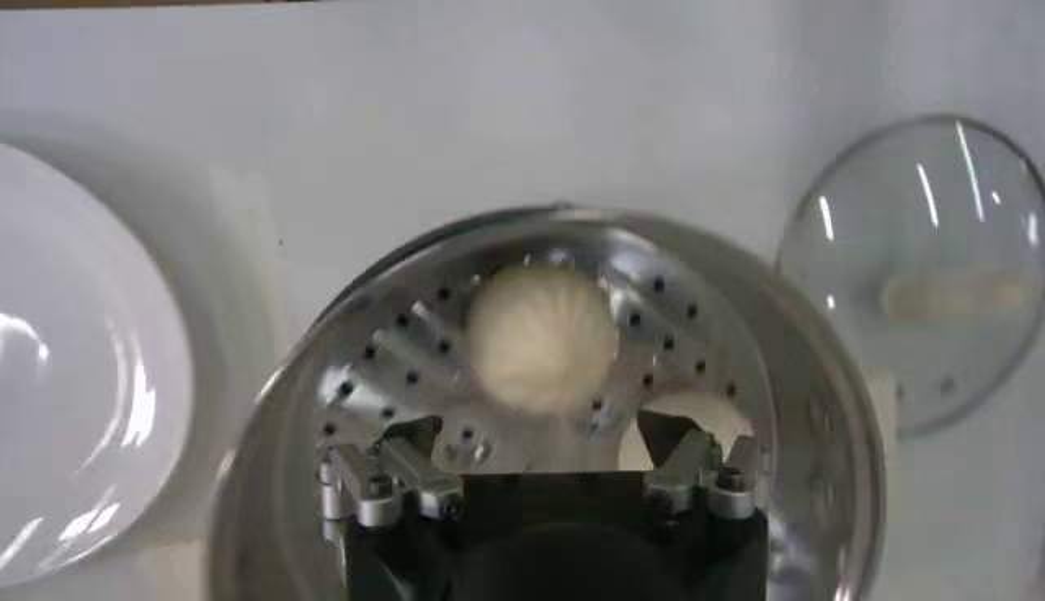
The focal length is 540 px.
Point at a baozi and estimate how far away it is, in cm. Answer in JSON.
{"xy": [541, 337], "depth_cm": 24.0}
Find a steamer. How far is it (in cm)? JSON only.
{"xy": [786, 353], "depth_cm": 27.5}
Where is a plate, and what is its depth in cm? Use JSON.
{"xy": [80, 409], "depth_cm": 37.3}
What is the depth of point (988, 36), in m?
0.474
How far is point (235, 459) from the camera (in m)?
0.210
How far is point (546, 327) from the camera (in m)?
0.241
